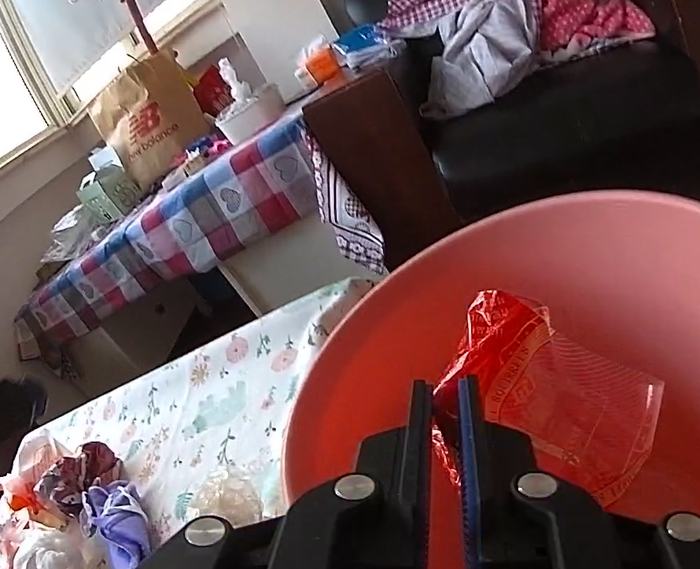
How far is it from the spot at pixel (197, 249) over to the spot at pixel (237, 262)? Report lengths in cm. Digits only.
10.8
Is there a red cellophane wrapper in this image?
yes
